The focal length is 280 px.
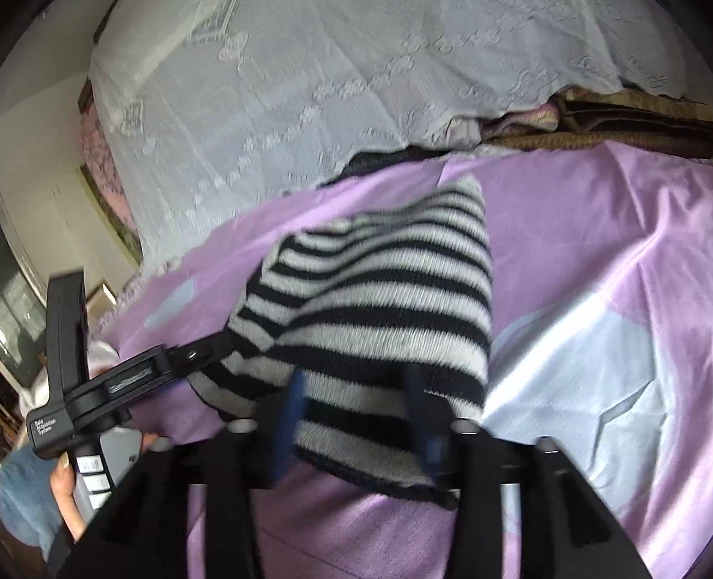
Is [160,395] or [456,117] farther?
[456,117]

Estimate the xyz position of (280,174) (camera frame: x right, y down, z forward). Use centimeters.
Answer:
(-18.3, -28.2, 63.9)

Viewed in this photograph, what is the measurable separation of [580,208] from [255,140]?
0.66 metres

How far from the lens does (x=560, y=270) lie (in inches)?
7.03

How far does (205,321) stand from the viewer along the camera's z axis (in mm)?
333

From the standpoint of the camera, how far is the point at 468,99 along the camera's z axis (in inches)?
15.16

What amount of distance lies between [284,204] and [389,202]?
25.1 centimetres

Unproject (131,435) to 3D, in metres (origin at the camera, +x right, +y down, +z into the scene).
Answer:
(-0.151, 0.096, 0.127)

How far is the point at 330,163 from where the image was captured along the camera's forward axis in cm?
58.9

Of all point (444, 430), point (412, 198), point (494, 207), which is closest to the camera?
point (444, 430)

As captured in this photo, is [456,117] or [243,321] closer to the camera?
[243,321]

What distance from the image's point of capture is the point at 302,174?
0.63 metres

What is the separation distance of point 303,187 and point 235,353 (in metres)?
0.55

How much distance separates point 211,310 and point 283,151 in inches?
16.99

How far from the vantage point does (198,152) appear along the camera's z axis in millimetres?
636

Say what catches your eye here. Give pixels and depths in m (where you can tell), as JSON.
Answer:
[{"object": "purple bedsheet", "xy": [584, 245], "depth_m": 0.181}, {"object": "folded knit garment", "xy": [372, 328]}]

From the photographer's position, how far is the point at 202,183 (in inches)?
27.55

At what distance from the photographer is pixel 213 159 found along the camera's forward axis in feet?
2.12
